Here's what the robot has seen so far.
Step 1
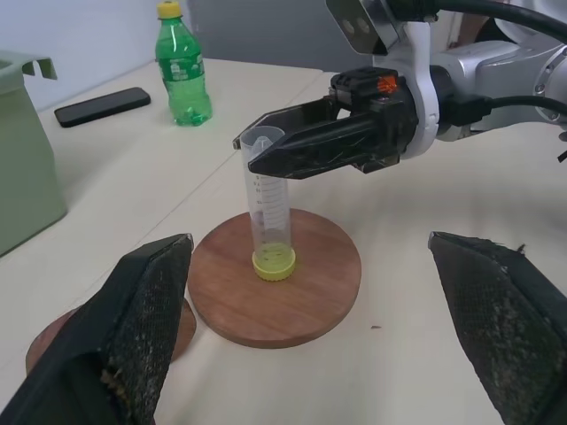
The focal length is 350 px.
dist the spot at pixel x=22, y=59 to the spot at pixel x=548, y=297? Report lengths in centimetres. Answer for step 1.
38.8 cm

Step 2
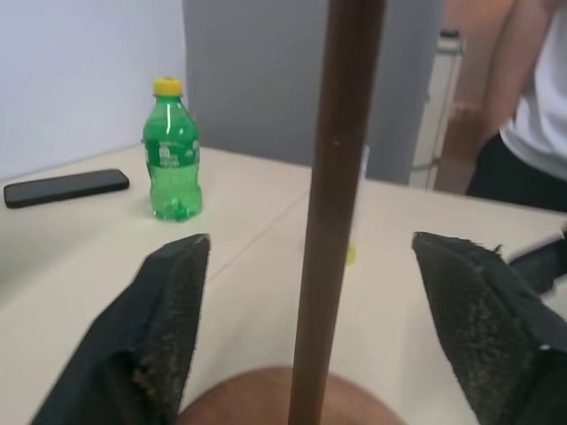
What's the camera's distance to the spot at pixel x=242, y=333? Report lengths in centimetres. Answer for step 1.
23.7 cm

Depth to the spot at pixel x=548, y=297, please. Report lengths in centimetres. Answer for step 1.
6.3 cm

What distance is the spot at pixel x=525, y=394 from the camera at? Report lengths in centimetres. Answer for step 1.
6.4 cm

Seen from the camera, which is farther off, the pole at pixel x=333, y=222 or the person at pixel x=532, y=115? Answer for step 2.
the person

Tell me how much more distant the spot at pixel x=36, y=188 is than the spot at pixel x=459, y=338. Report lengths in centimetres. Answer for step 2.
38.4 cm

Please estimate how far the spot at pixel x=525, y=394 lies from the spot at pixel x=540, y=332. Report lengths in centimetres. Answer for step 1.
1.3 cm

